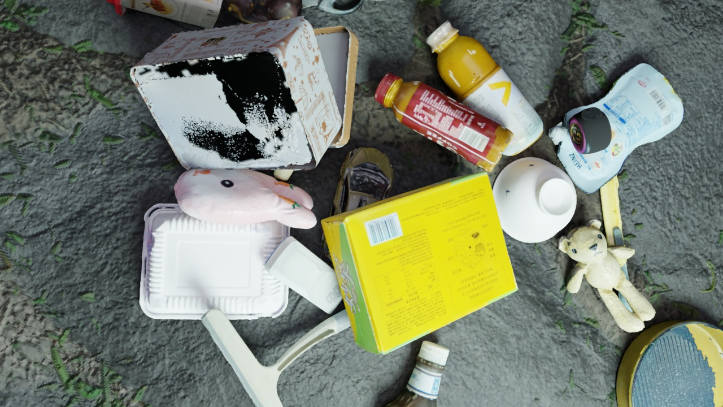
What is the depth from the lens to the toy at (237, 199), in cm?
59.1
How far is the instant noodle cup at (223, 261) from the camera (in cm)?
60.6
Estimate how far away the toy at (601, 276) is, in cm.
69.8
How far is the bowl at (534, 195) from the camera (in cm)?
68.5
